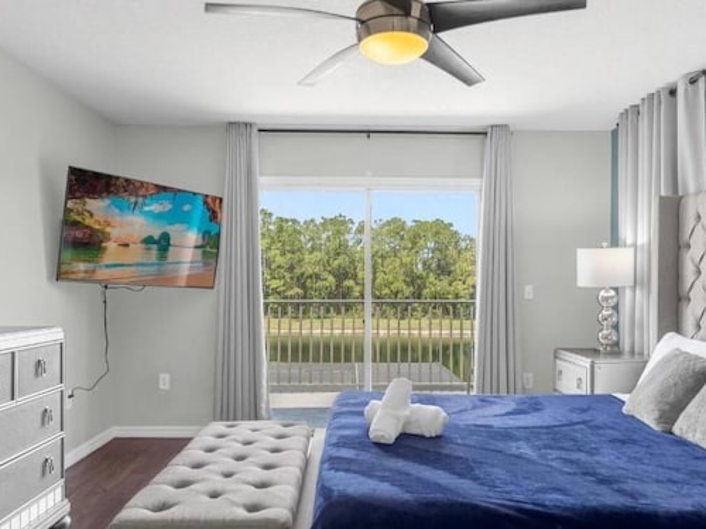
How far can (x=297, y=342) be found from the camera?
5.55 metres

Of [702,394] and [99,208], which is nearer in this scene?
[702,394]

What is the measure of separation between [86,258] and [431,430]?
2681 mm

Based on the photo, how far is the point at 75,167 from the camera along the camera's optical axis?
4017mm

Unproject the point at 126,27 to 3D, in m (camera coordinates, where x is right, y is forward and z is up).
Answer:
(-1.16, 2.98, 1.22)

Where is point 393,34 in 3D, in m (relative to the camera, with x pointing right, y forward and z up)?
(0.15, 2.08, 0.84)

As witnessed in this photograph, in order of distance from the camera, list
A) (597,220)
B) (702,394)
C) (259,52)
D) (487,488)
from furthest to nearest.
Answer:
1. (597,220)
2. (259,52)
3. (702,394)
4. (487,488)

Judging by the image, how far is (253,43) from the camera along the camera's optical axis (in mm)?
3130

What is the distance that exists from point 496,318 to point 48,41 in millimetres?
3570

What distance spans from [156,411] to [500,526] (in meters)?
3.77

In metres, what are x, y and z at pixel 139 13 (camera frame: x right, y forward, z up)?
(-1.04, 2.82, 1.22)

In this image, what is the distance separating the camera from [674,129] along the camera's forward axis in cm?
374

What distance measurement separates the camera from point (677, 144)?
375cm

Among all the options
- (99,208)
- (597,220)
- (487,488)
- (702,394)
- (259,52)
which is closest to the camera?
(487,488)

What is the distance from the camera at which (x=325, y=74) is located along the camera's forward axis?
265 centimetres

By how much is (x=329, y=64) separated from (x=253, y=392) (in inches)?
114

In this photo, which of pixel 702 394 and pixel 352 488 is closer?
pixel 352 488

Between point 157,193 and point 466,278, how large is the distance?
8.85 feet

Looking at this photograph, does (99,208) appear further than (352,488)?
Yes

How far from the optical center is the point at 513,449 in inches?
85.8

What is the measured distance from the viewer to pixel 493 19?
210 cm

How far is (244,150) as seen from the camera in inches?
183

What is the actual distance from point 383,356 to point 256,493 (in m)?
3.54
